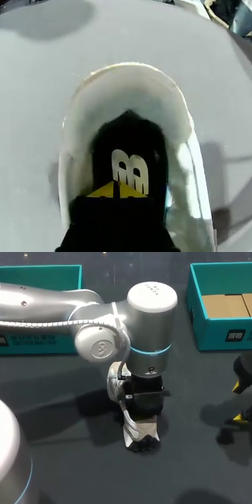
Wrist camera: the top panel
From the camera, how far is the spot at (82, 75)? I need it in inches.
~6.4 inches
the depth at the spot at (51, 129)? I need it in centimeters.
~14.9 centimeters
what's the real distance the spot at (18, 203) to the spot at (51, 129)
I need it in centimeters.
~11.3 centimeters
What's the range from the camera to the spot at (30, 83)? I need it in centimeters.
~15.5 centimeters
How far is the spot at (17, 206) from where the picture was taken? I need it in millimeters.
~126 millimeters
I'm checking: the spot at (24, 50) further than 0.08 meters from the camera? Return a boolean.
true
